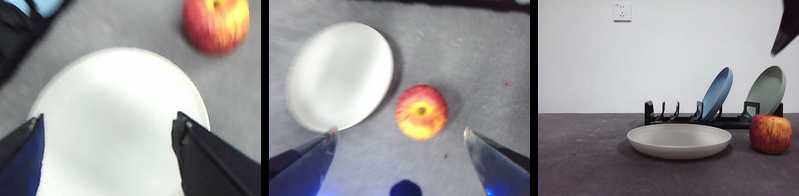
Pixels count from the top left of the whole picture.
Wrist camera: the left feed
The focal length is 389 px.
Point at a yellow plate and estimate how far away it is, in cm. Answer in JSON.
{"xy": [116, 158], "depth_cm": 41.6}
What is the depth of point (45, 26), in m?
0.526
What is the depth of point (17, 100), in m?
0.496
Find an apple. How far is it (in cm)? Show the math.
Pixel: (216, 16)
Edge pixels: (182, 17), (250, 17)
Size in pixels = 250 - 182 = 68 px
Actual size ≈ 7.0 cm
Depth = focal length × actual size / size in pixels = 389 × 7.0 / 68 = 40.0 cm
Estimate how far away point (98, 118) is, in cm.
44.6
